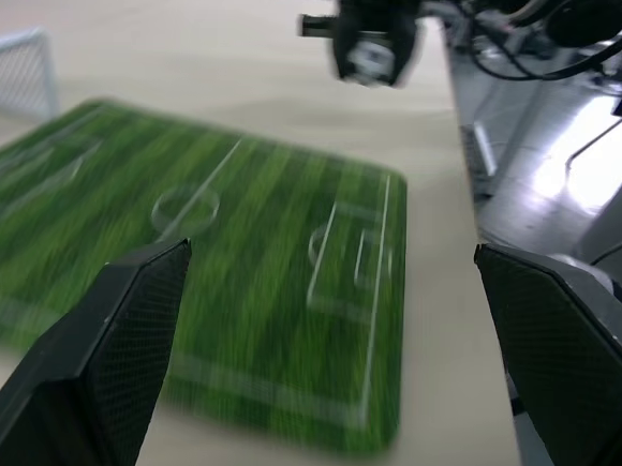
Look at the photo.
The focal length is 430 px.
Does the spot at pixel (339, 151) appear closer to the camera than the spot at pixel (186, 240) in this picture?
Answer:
no
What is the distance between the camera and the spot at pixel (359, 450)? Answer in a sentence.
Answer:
The picture puts the spot at pixel (359, 450) at a depth of 5.4 in.
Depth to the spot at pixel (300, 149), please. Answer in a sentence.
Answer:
The scene depth at the spot at pixel (300, 149) is 11.6 in.
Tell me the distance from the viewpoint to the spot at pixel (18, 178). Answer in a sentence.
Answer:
The distance from the camera to the spot at pixel (18, 178) is 8.7 in.
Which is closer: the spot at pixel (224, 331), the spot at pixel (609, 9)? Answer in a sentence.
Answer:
Looking at the spot at pixel (224, 331) and the spot at pixel (609, 9), what sits nearer the lens is the spot at pixel (224, 331).
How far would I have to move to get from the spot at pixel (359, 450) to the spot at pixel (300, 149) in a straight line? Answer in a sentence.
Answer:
Taking depth into account, the spot at pixel (359, 450) and the spot at pixel (300, 149) are 8.1 in apart.
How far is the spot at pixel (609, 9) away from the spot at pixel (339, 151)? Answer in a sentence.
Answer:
The distance separating the spot at pixel (609, 9) and the spot at pixel (339, 151) is roughly 8.3 in.
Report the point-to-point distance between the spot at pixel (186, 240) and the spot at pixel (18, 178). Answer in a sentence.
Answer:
A straight line from the spot at pixel (186, 240) to the spot at pixel (18, 178) would be 6.9 in long.
